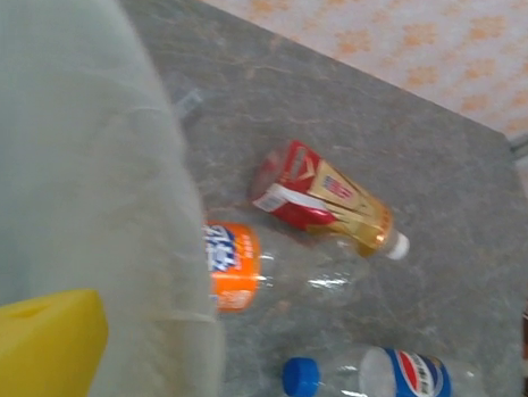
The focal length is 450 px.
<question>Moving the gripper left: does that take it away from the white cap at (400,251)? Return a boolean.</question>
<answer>true</answer>
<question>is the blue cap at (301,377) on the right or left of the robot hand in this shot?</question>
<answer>left</answer>
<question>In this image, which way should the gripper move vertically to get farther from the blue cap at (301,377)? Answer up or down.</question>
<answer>up</answer>
